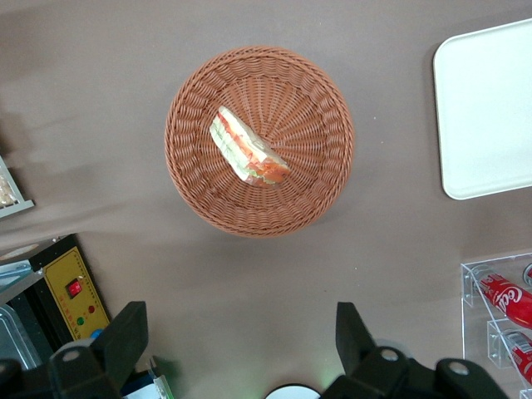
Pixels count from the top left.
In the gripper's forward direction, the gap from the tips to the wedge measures 0.299 metres.
